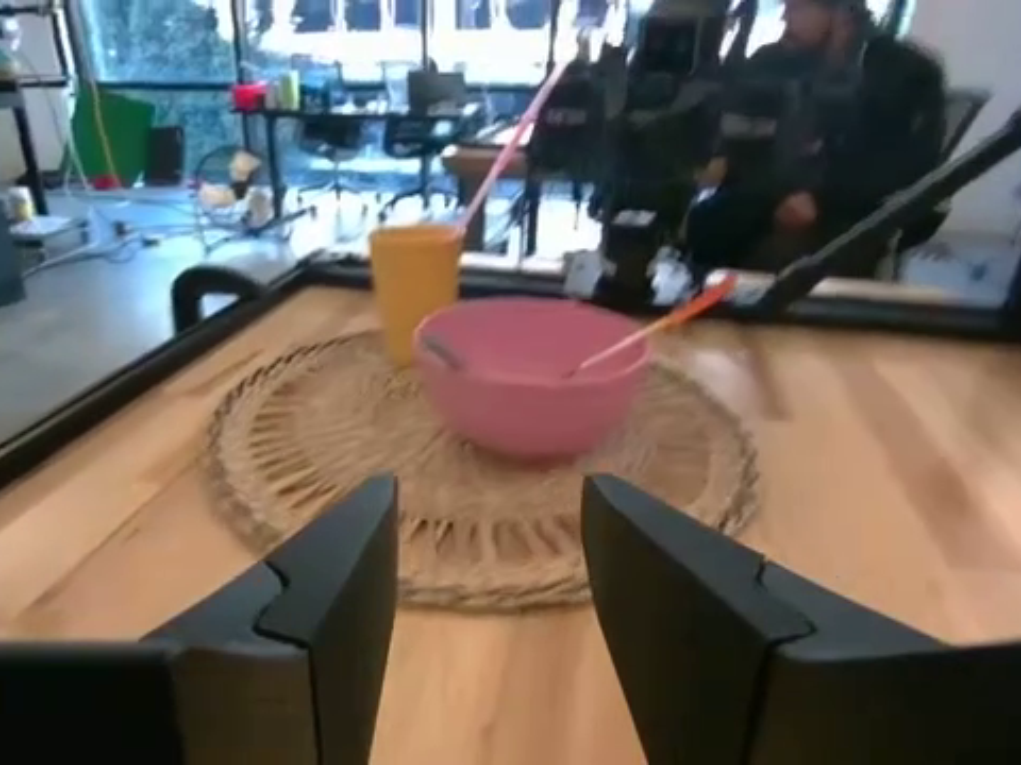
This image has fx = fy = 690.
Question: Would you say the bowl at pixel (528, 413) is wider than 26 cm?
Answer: No

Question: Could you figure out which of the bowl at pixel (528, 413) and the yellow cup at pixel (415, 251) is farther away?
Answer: The yellow cup

